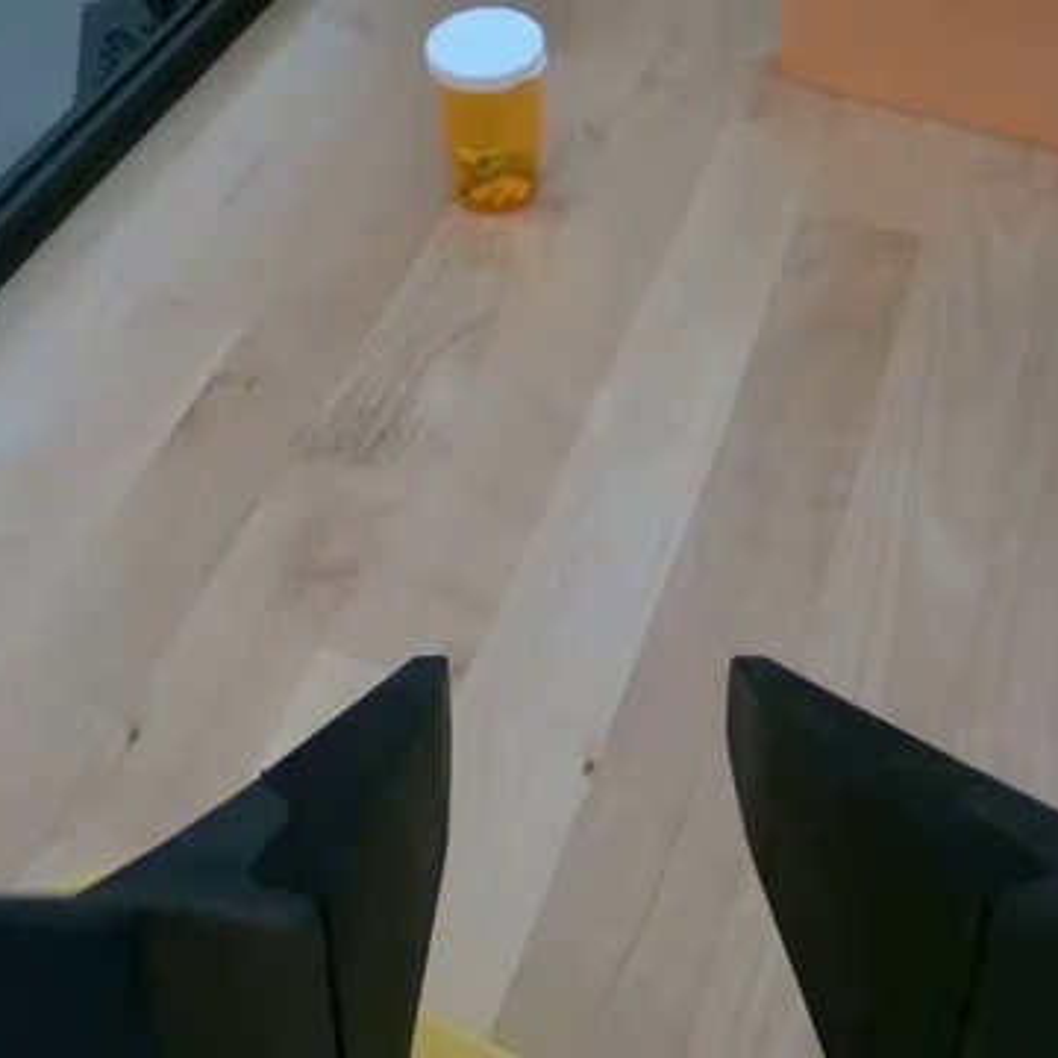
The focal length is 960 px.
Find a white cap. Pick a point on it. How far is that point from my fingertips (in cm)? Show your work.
Where the fingertips would meet: at (595, 703), depth ≈ 11.0 cm
White cap: at (509, 63), depth ≈ 34.9 cm
Ahead = object depth - fingertip depth = 34.9 - 11.0 = 23.9 cm
Right of the fingertips ≈ -0.9 cm
Down from the fingertips ≈ -19.3 cm
Distance = sqrt(ahead^2 + right^2 + down^2) = sqrt(23.9^2 + (-0.9)^2 + (-19.3)^2) = 30.7 cm
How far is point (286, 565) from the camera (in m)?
0.32
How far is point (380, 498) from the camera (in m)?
0.33
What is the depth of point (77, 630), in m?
0.31
